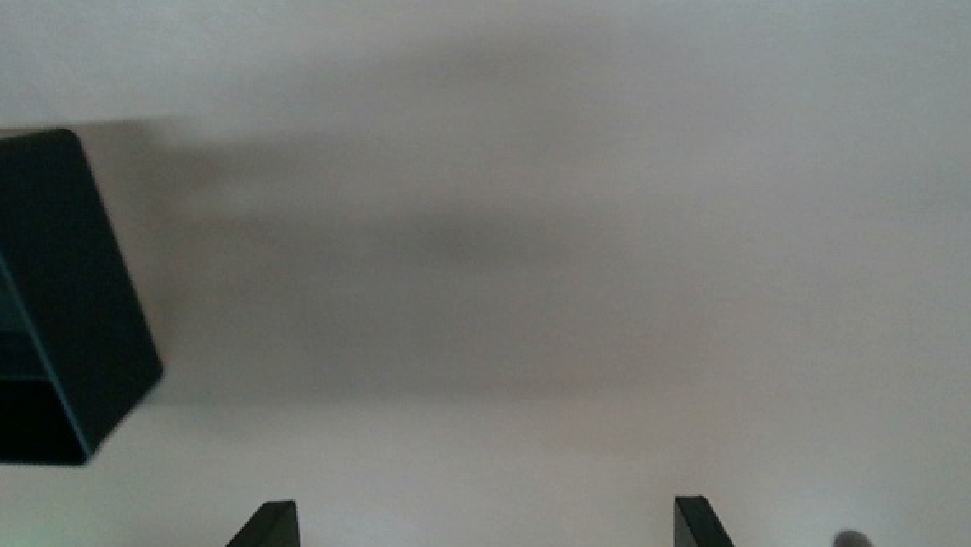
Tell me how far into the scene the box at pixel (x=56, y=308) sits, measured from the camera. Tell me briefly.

Close to 0.436 m.

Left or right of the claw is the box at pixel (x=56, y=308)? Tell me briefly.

Left, I think.

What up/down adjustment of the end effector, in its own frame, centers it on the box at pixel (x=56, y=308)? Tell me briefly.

You need 0.005 m up.

